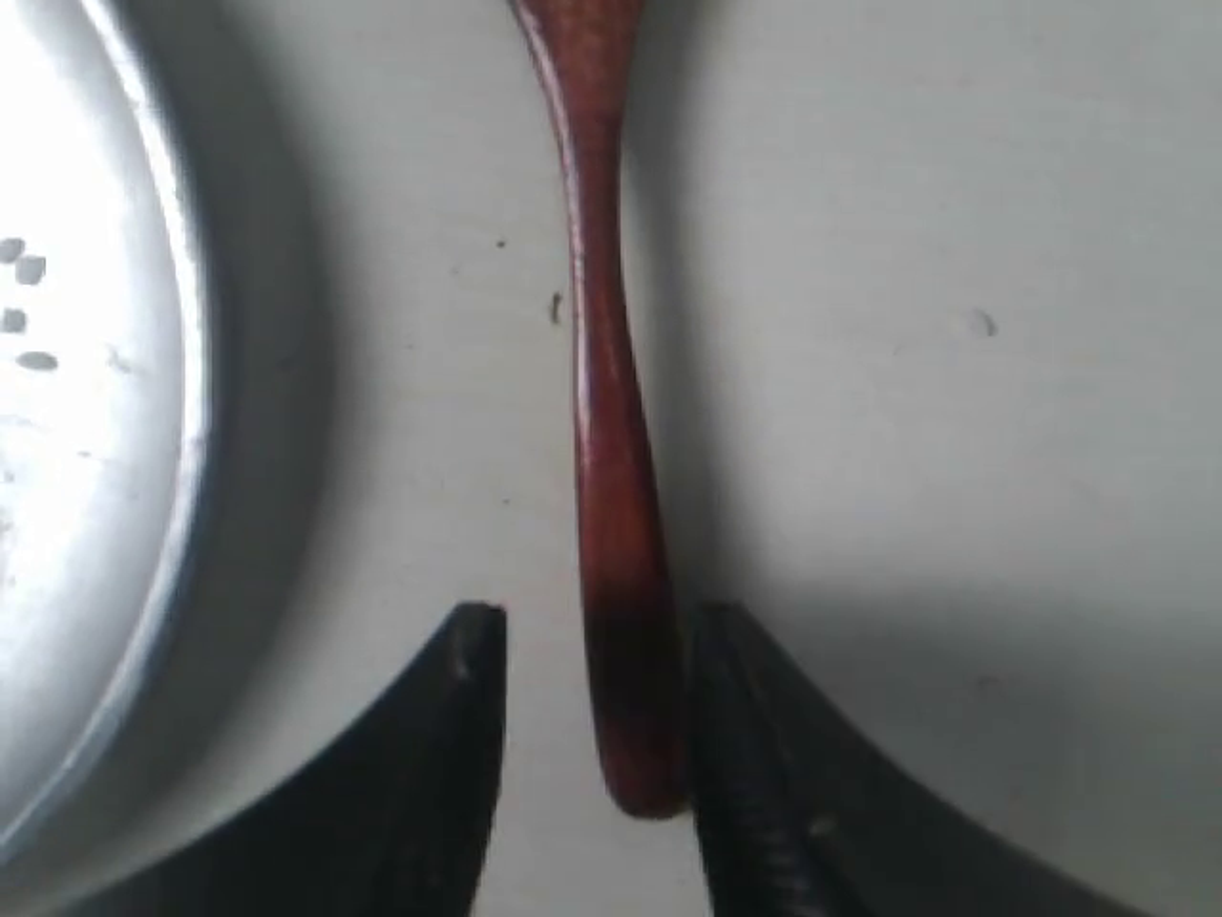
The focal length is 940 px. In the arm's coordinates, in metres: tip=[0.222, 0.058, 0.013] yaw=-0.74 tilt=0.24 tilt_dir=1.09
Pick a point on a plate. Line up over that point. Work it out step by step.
Plate: pixel (104, 297)
Spot straight below the gripper: (608, 632)
Gap right in the picture ≈ -0.078 m
Gap up in the picture ≈ 0.045 m
Picture right, in the arm's axes = (cos(yaw), sin(yaw)) = (cos(-0.74), sin(-0.74)) = (0.738, -0.674)
Picture up, in the arm's axes = (-sin(yaw), cos(yaw)) = (0.674, 0.738)
Move = gap right × picture right + gap up × picture up = -0.078 × (0.738, -0.674) + 0.045 × (0.674, 0.738) = (-0.027, 0.086) m
Target = tip + move = (0.222, 0.058) + (-0.027, 0.086) = (0.195, 0.144) m
Distance to move = √((-0.027)² + 0.086²) = 0.090 m
Lined up already (within 0.02 m)? 0.090 ≥ 0.02, so no
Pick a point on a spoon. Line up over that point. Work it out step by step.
Spoon: pixel (579, 39)
Spot straight below the gripper: (608, 632)
Gap right in the picture ≈ -0.006 m
Gap up in the picture ≈ 0.082 m
Picture right, in the arm's axes = (cos(yaw), sin(yaw)) = (cos(-0.74), sin(-0.74)) = (0.738, -0.674)
Picture up, in the arm's axes = (-sin(yaw), cos(yaw)) = (0.674, 0.738)
Move = gap right × picture right + gap up × picture up = -0.006 × (0.738, -0.674) + 0.082 × (0.674, 0.738) = (0.051, 0.065) m
Target = tip + move = (0.222, 0.058) + (0.051, 0.065) = (0.273, 0.123) m
Distance to move = √(0.051² + 0.065²) = 0.083 m
Lined up already (within 0.02 m)? 0.083 ≥ 0.02, so no
